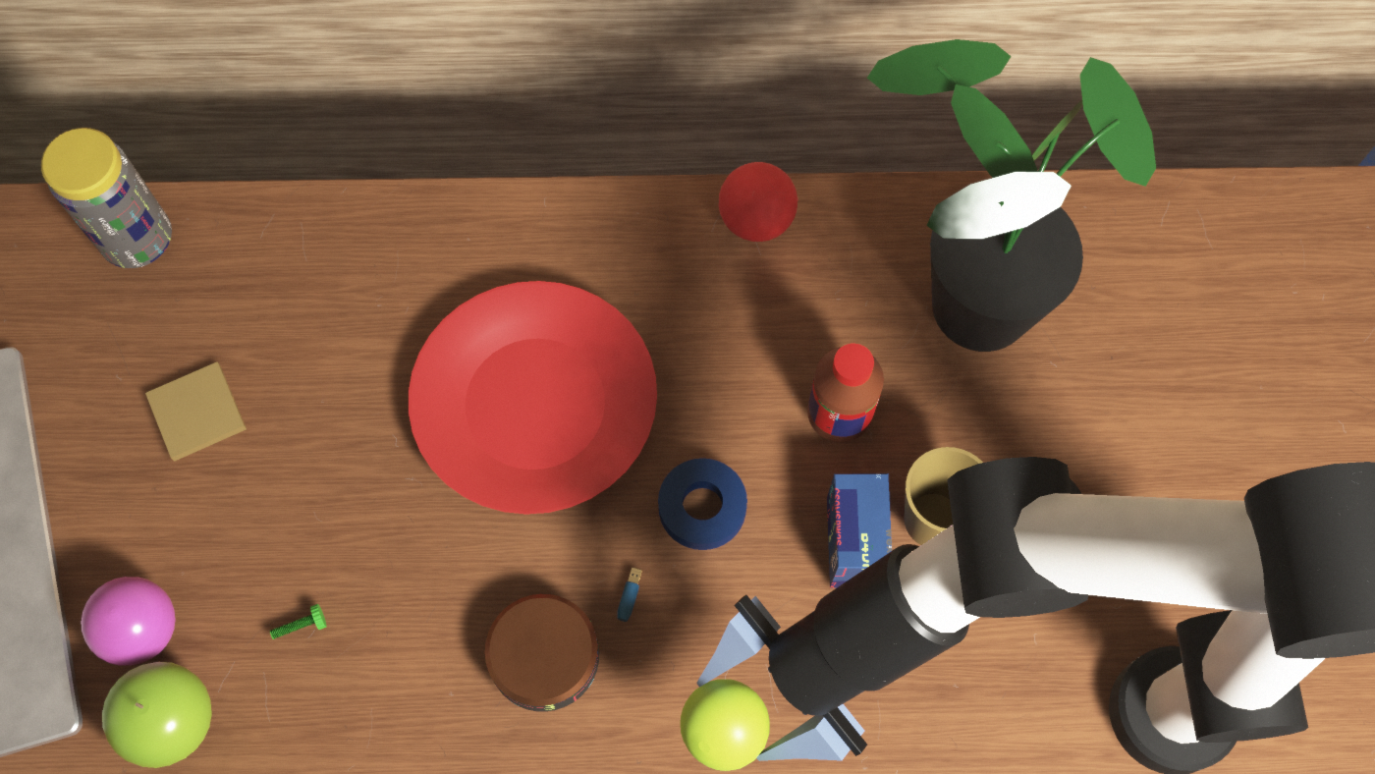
> Along the viewing direction, how far away is the spot at column 1360, row 243?
around 1.30 m
> how far away is the jar at column 106, row 197 from the camera in this shot
around 1.18 m
> What's the range from the camera to the can at column 542, row 652?
around 1.14 m
> Depth to the bottle at column 845, row 393, please.
around 1.16 m
> From this vantage point, how far off is the spot at column 125, row 161?
around 1.20 m
> From the camera's point of view, is the spot at column 502, row 440 more than 2 m away? (Y/N)
N
> The spot at column 125, row 161 and the spot at column 71, row 398: distance?
around 0.20 m
> Quick sanity check: the spot at column 311, row 512 more than 2 m out from the camera? (Y/N)
N
